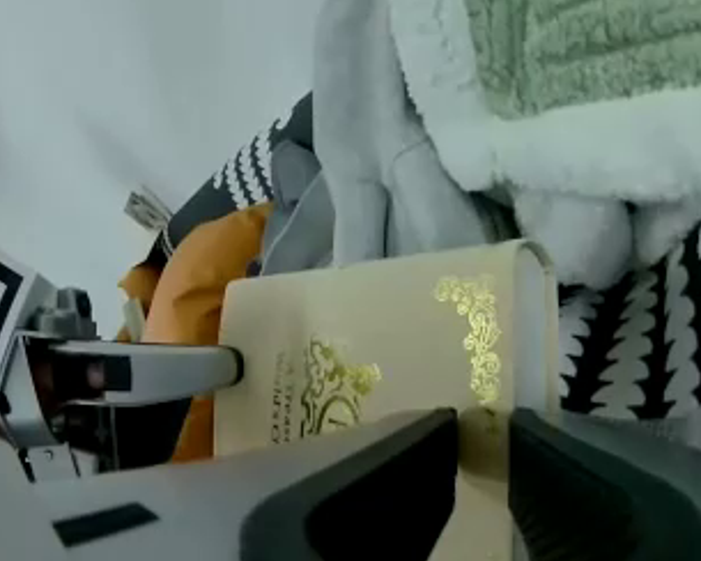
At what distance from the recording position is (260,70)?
57.0 cm

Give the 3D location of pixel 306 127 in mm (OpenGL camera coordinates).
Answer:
(-70, 210, -483)

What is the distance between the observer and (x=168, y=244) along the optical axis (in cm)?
106.0

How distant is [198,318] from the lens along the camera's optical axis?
532 millimetres

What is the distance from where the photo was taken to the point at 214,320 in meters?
0.530

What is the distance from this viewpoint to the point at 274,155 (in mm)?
499

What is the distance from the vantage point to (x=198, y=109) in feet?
2.323

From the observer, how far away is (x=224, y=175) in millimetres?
708

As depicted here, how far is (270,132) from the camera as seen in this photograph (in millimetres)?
552

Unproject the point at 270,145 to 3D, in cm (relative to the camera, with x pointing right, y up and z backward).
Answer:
(-13.5, 20.6, -55.3)

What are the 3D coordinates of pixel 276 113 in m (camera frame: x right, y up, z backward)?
(-0.145, 0.290, -0.613)

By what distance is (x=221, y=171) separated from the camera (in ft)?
2.363
